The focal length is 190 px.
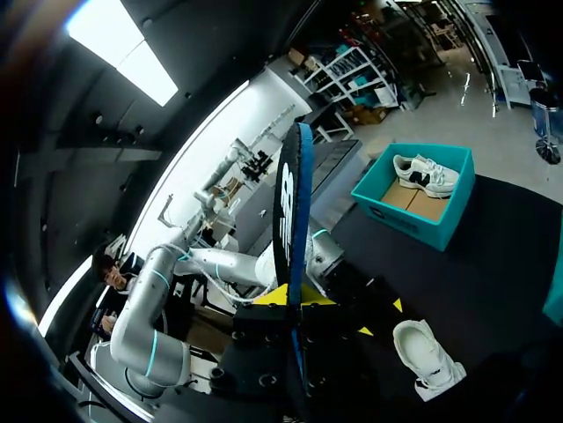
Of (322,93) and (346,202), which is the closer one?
(346,202)

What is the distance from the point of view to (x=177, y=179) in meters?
3.794

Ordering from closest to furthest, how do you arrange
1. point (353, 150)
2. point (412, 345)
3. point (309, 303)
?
point (309, 303) < point (412, 345) < point (353, 150)

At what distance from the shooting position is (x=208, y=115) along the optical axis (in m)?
3.570

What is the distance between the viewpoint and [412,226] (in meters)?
0.451

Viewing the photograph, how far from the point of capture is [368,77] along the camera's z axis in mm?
2485

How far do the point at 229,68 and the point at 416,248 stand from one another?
17.003ft

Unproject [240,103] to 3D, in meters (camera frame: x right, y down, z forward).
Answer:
(-1.349, -2.766, 3.775)

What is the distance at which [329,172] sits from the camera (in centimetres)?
125.6

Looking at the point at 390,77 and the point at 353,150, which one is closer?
the point at 353,150

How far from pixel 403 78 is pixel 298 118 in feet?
8.915

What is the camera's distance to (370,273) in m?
0.552

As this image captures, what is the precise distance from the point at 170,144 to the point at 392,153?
4761 millimetres

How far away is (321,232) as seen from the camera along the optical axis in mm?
427

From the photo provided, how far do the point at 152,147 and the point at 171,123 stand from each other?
774mm

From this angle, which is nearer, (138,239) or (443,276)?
(443,276)

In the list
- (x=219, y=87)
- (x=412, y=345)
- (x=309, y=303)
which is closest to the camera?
(x=309, y=303)

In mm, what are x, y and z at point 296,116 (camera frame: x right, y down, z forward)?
(8, -2538, 4222)

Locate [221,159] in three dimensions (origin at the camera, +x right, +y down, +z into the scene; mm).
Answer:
(-1770, -1369, 3999)

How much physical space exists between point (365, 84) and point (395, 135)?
4.302 feet

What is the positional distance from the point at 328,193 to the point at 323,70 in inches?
145.65

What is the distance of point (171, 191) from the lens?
3818 millimetres

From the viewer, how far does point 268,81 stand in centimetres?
378.6
